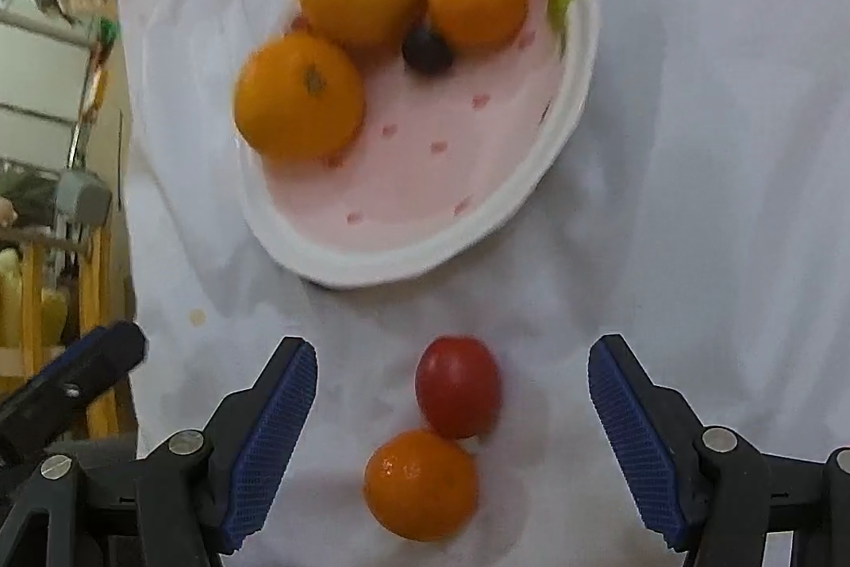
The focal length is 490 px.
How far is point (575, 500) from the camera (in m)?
0.147
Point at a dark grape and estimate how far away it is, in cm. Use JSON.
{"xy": [428, 50], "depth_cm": 20.9}
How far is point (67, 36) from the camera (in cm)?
187.3
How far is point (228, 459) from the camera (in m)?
0.072
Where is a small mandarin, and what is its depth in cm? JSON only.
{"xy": [421, 483], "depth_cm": 15.5}
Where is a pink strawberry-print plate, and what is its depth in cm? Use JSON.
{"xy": [409, 198], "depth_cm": 21.5}
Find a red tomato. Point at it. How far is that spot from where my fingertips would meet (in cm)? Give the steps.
Where the fingertips would meet: at (457, 354), depth ≈ 12.9 cm
Red tomato: at (458, 386), depth ≈ 16.7 cm
Ahead = object depth − fingertip depth = 16.7 − 12.9 = 3.8 cm
Right of the fingertips ≈ 0.1 cm
Down from the fingertips ≈ 2.3 cm
Distance = √(ahead² + right² + down²) = √(3.8² + 0.1² + 2.3²) = 4.4 cm
